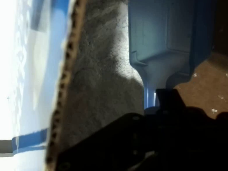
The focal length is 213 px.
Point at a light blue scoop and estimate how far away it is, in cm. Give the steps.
Pixel: (157, 37)
Edge pixels: (129, 41), (212, 41)
Size in the image = 212 - 129 = 83 px
Real size ~ 6.4 cm
Depth = focal length * real size / size in the image = 213 * 6.4 / 83 = 16.4 cm
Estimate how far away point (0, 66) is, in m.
0.272
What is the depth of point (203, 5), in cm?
15.3
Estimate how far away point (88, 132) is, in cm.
27.9
